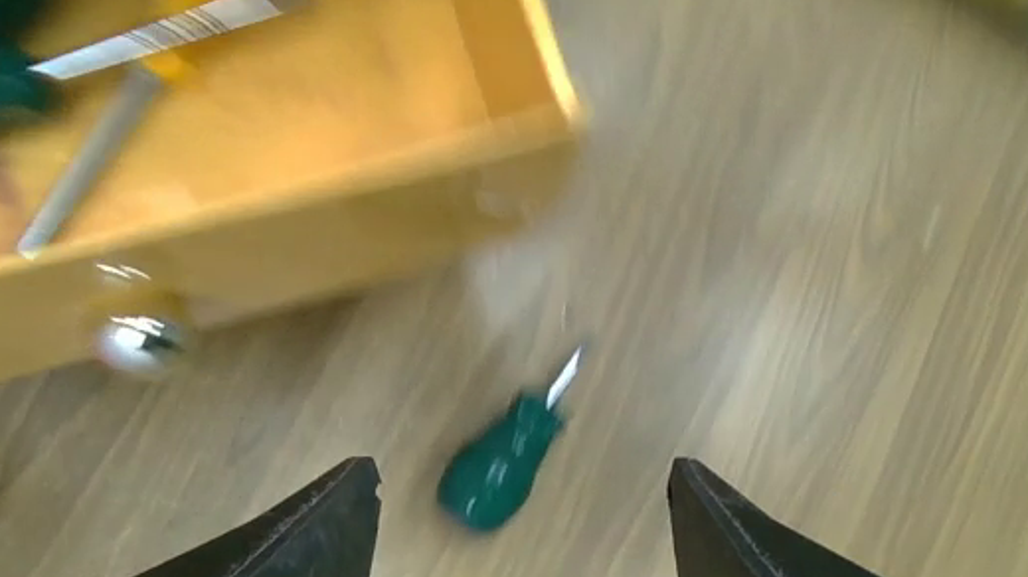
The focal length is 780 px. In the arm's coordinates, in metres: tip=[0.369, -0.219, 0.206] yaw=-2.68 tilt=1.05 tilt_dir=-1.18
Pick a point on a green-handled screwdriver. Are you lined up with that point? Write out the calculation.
Green-handled screwdriver: pixel (489, 479)
Spot straight below the gripper: (491, 493)
Error right in the image ~ 0.000 m
Error up in the image ~ 0.006 m
Image right, in the arm's axes = (cos(yaw), sin(yaw)) = (cos(-2.68), sin(-2.68)) = (-0.895, -0.445)
Image up, in the arm's axes = (-sin(yaw), cos(yaw)) = (0.445, -0.895)
Move = error right * image right + error up * image up = 0.000 * (-0.895, -0.445) + 0.006 * (0.445, -0.895) = (0.003, -0.005) m
Goal = tip + move = (0.369, -0.219) + (0.003, -0.005) = (0.372, -0.224) m
Distance to move = sqrt(0.003**2 + (-0.005)**2) = 0.006 m
Lined up (within 0.02 m)? 0.006 < 0.02, so yes
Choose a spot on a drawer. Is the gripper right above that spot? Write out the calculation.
Drawer: pixel (382, 131)
Spot straight below the gripper: (491, 493)
Error right in the image ~ -0.037 m
Error up in the image ~ 0.108 m
Image right, in the arm's axes = (cos(yaw), sin(yaw)) = (cos(-2.68), sin(-2.68)) = (-0.895, -0.445)
Image up, in the arm's axes = (-sin(yaw), cos(yaw)) = (0.445, -0.895)
Move = error right * image right + error up * image up = -0.037 * (-0.895, -0.445) + 0.108 * (0.445, -0.895) = (0.081, -0.080) m
Goal = tip + move = (0.369, -0.219) + (0.081, -0.080) = (0.450, -0.299) m
Distance to move = sqrt(0.081**2 + (-0.080)**2) = 0.114 m
Lined up (within 0.02 m)? 0.114 >= 0.02, so no
